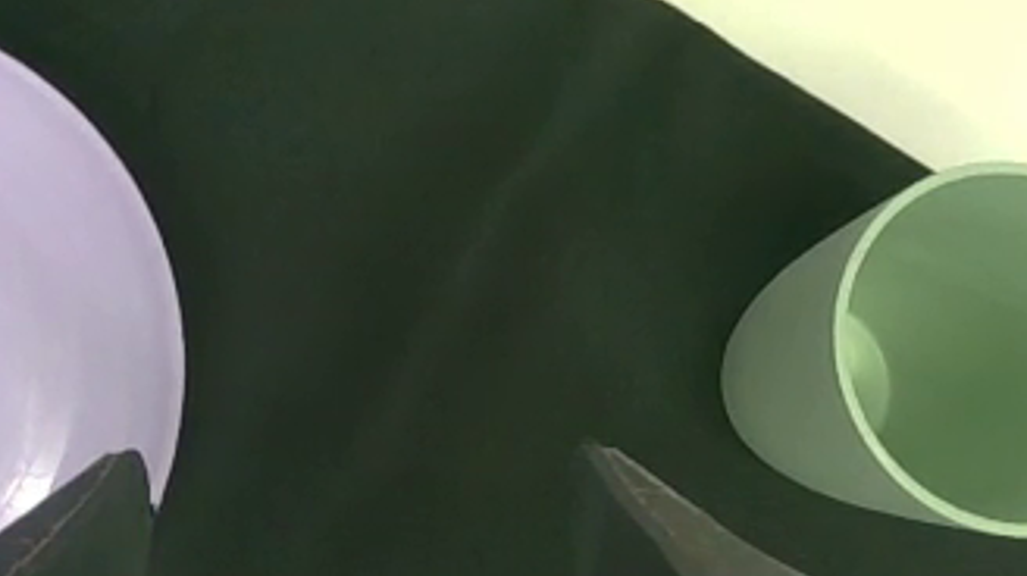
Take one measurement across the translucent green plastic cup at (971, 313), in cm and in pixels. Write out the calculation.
Physical size ≈ 7.8 cm
Endpoints: (932, 522), (1001, 162)
Apparent size = √((1001 - 932)² + (522 - 162)²) = 367 px
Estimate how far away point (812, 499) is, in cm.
34.3
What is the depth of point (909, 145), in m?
0.366
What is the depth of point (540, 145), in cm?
35.2
